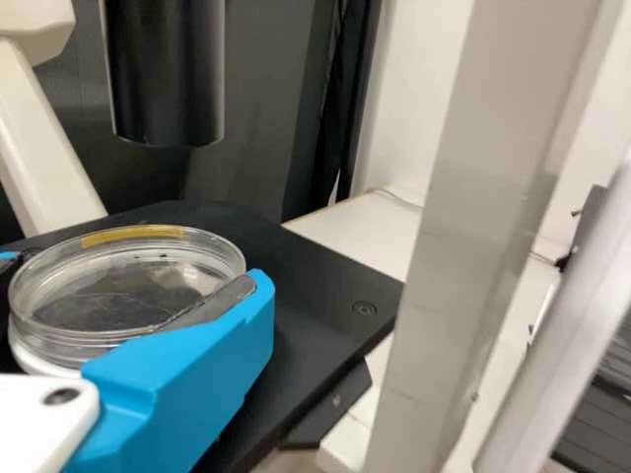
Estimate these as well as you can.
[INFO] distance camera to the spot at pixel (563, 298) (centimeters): 15.7
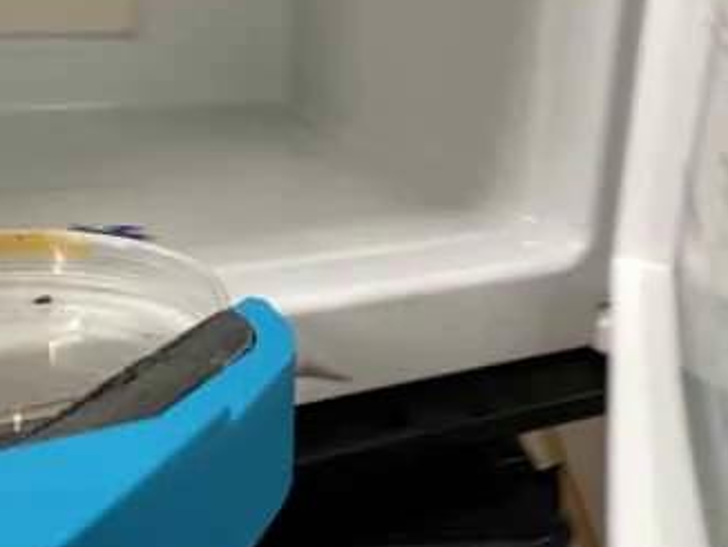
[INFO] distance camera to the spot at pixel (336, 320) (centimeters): 30.0
